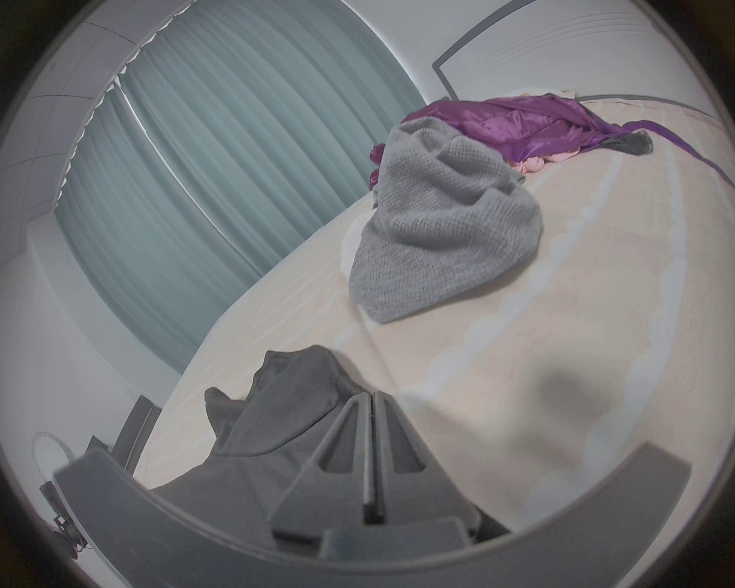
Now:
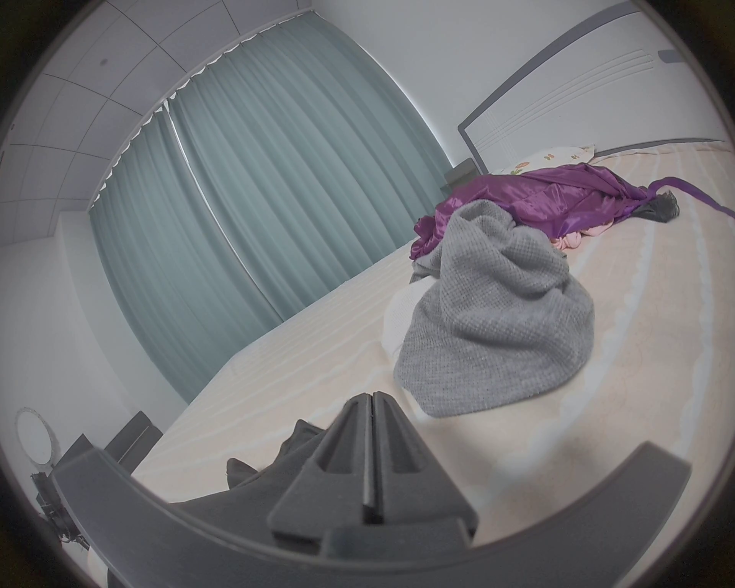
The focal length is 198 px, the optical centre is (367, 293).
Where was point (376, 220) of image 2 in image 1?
[347, 164]
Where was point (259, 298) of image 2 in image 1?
[236, 257]
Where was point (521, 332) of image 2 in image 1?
[452, 226]
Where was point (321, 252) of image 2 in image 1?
[293, 202]
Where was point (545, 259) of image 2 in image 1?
[481, 160]
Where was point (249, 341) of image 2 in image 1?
[232, 303]
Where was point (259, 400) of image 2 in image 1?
[239, 346]
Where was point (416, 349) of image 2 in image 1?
[363, 263]
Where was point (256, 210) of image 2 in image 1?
[221, 167]
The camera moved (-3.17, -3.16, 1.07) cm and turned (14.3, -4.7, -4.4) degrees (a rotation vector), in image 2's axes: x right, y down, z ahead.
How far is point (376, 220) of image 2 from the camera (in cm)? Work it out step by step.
Match in image 1: (347, 164)
Lens distortion: too large to triangulate
Depth ≈ 131.7 cm
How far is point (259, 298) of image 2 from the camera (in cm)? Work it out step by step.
Match in image 1: (236, 257)
Lens distortion: too large to triangulate
Depth ≈ 135.4 cm
